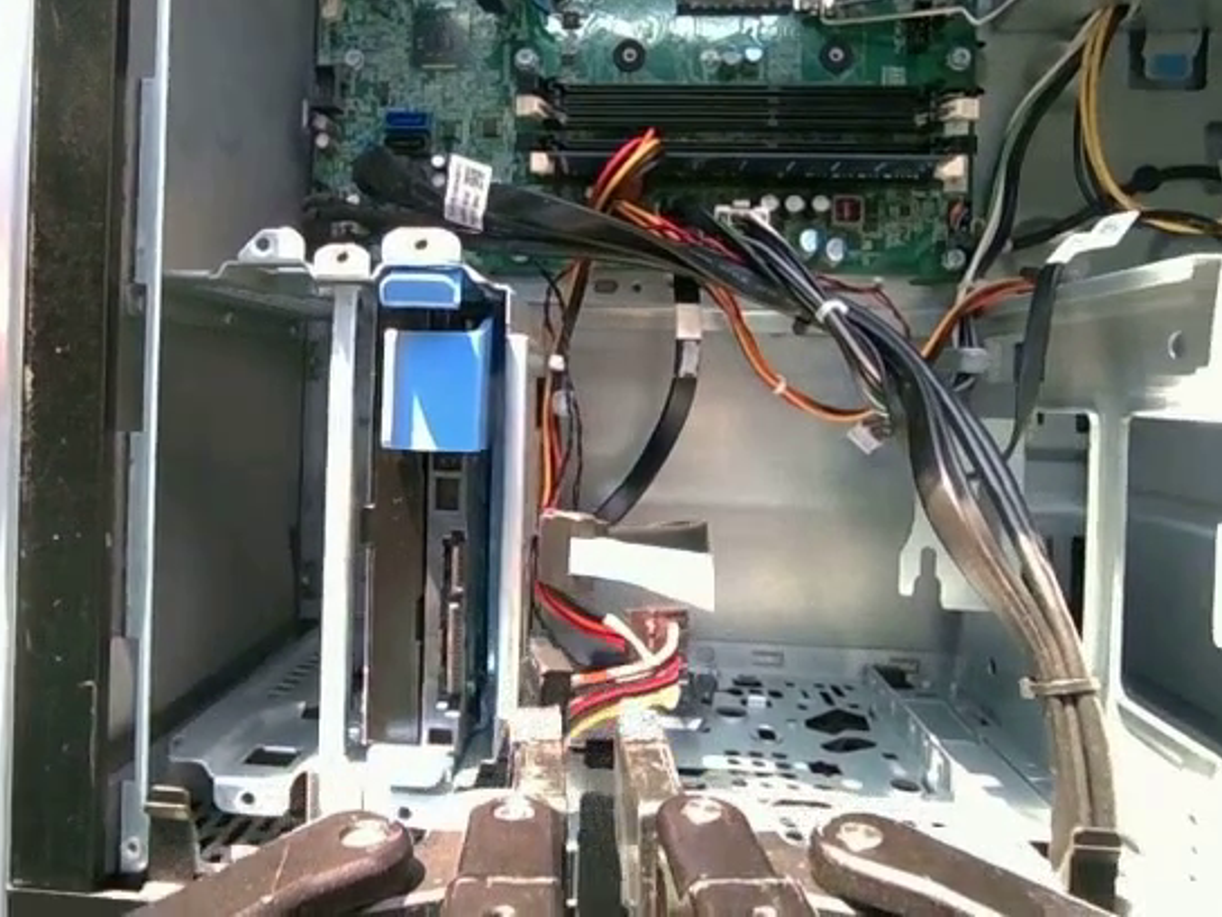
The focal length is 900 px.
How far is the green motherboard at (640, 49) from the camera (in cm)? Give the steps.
Real span ~ 24.2 cm
Endpoints: (321, 41), (979, 59)
Apparent span = sqrt((979 - 321)**2 + (59 - 41)**2) = 658 px
Distance from the camera = focal length * real span / apparent span = 900 * 24.2 / 658 = 33.1 cm
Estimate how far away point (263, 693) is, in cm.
24.8
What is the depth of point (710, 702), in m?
0.31
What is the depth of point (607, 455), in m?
0.35
